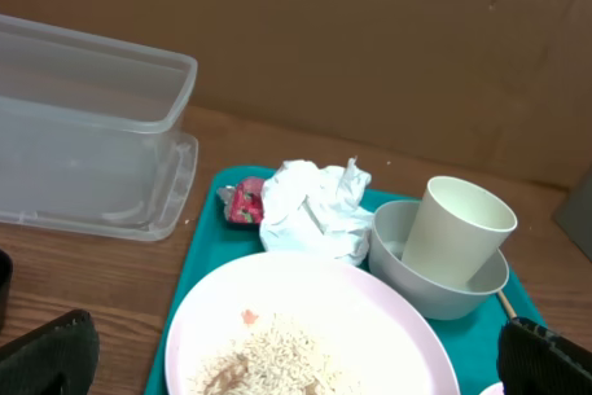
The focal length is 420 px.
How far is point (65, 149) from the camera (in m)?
0.298
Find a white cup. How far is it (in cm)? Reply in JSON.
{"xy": [442, 231], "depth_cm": 32.7}
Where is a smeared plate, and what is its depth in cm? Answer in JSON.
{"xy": [312, 288], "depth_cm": 33.2}
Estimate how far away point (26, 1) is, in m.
0.539
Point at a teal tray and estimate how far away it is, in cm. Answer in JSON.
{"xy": [223, 242], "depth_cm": 36.4}
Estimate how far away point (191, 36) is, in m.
0.555
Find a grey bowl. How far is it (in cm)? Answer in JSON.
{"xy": [444, 302], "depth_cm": 32.8}
